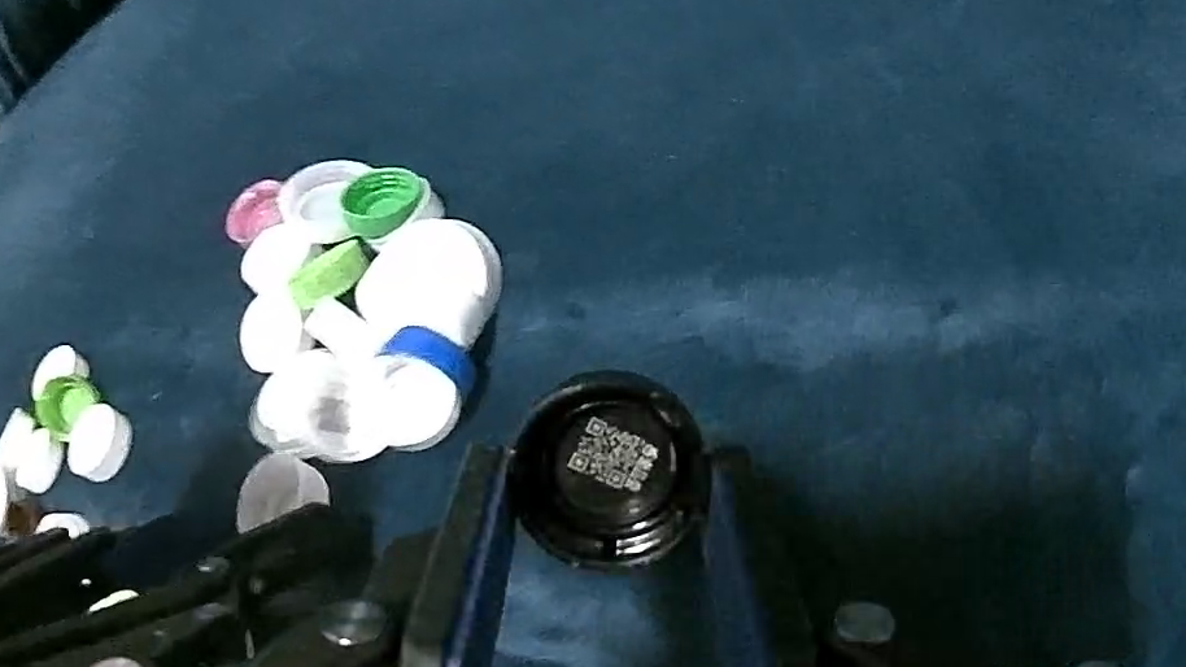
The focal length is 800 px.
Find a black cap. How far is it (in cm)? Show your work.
Position in the image: (611, 472)
Edges: (608, 371), (608, 566)
Size in pixels = 566 - 371 = 195 px
Real size ≈ 3.1 cm
Distance = focal length × real size / size in pixels = 800 × 3.1 / 195 = 12.7 cm
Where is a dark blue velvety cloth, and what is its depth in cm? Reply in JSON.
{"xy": [1023, 74], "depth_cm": 22.7}
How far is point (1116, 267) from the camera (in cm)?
19.2
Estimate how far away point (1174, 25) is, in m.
0.211
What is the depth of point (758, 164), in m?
0.249
